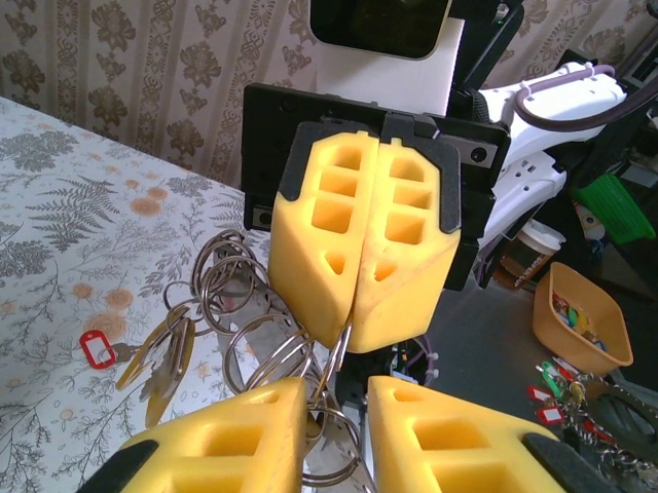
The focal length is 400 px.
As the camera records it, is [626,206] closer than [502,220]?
No

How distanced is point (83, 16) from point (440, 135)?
0.712m

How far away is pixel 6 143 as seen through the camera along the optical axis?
1.861ft

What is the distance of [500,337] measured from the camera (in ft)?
2.269

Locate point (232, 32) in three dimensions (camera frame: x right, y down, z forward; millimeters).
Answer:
(-155, -333, 616)

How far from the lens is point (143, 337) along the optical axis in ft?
1.422

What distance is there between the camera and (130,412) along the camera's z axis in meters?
0.372

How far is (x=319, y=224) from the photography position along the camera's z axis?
0.360 ft

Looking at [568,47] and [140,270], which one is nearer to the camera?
[140,270]

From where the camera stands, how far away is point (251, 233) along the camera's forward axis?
25.05 inches

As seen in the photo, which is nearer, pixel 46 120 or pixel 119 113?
pixel 46 120

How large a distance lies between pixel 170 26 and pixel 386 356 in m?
0.593

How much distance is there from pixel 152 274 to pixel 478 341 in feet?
1.665

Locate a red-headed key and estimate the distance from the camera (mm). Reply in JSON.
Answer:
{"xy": [100, 347], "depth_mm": 404}

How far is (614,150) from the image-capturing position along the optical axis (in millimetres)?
412

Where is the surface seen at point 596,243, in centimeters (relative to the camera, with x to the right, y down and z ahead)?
(83.9, -1.0, 125.9)

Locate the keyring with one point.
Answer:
(252, 339)

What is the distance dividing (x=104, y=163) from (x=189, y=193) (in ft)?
0.442

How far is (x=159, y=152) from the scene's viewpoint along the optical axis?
0.751 meters

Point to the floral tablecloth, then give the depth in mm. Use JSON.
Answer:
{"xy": [62, 226], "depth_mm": 499}
